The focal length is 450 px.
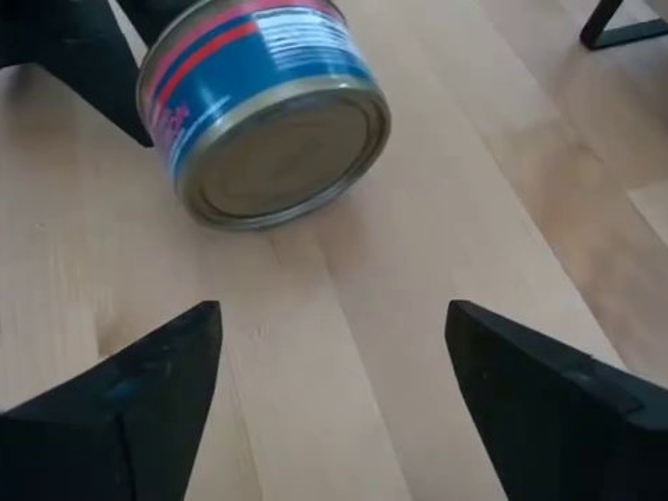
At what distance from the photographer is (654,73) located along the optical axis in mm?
263

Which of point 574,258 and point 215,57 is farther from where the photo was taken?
point 574,258

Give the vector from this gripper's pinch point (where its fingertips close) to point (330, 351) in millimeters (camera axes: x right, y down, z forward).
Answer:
(-1, 21, 68)

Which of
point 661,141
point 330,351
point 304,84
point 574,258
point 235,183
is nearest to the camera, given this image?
point 304,84

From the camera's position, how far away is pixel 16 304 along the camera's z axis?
0.176 m

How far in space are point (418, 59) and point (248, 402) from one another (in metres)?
0.203

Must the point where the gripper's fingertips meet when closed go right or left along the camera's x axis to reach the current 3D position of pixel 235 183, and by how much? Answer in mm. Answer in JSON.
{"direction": "left", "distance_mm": 33}

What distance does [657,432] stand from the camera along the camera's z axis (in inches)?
2.24

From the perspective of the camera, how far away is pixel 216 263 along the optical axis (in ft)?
0.627

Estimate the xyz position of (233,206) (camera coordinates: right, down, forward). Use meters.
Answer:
(-0.037, -0.016, 0.164)

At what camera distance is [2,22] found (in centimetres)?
17.4

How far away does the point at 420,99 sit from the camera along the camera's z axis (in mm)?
244

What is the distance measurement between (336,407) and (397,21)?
0.731 ft

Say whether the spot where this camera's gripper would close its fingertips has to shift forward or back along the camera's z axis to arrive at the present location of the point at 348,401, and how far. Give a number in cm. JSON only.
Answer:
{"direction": "forward", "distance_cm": 5.9}

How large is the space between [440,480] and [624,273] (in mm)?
118

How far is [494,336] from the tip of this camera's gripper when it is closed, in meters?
0.037

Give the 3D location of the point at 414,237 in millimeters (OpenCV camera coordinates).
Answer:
(34, -6, 204)

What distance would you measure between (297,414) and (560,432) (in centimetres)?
10.8

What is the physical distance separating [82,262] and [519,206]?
0.644 feet

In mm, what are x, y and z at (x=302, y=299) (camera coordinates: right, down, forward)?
(-13, 20, 187)

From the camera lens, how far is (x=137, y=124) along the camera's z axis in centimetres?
19.5

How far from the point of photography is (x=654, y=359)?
0.186 m

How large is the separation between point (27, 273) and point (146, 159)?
7.5cm

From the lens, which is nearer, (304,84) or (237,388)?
(304,84)

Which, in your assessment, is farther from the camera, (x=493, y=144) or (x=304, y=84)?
(x=493, y=144)

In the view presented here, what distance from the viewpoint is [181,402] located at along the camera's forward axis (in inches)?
3.12

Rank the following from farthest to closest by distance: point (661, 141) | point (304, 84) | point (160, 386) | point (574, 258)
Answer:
point (661, 141) > point (574, 258) > point (304, 84) > point (160, 386)
